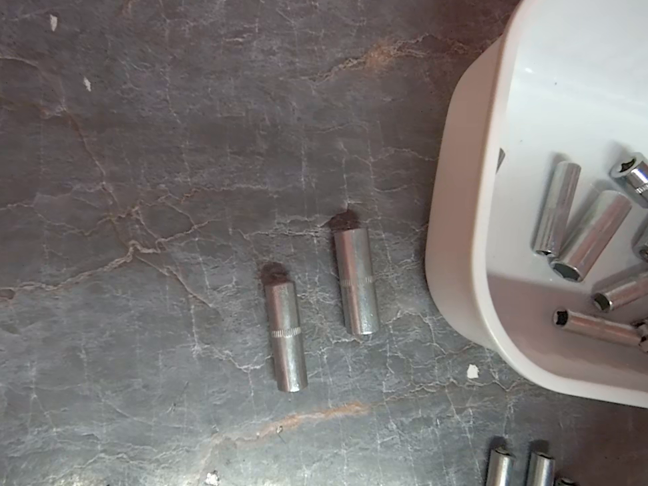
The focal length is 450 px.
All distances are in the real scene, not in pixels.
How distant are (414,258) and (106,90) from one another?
0.168m

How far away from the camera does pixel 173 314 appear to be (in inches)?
8.08

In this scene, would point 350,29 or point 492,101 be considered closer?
point 492,101

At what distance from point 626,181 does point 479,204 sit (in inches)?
5.47

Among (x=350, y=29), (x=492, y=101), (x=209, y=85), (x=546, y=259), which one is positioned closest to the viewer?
(x=492, y=101)

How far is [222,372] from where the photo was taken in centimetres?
21.0

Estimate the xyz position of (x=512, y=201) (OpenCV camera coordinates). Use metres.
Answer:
(0.099, -0.020, 0.252)

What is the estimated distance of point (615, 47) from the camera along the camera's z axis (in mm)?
238

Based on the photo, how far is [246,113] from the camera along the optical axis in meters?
0.219

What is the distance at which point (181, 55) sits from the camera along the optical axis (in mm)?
213

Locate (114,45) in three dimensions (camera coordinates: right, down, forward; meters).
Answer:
(-0.098, -0.086, 0.205)

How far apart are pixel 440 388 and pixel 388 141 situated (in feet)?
0.404

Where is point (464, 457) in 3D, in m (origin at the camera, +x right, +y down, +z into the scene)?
(0.073, 0.106, 0.240)

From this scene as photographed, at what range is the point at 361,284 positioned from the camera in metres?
0.217

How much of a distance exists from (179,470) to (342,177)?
0.155 metres

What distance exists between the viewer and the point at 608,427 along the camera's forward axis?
0.265 metres

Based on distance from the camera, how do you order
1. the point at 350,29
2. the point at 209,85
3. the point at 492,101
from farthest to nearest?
the point at 350,29 → the point at 209,85 → the point at 492,101

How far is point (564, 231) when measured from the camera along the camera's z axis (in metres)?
0.258

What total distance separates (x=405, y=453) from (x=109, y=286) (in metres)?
0.167

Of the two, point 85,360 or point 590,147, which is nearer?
point 85,360

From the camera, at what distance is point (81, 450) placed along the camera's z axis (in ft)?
0.627

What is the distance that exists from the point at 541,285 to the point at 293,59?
0.564 feet

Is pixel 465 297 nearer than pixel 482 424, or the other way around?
pixel 465 297
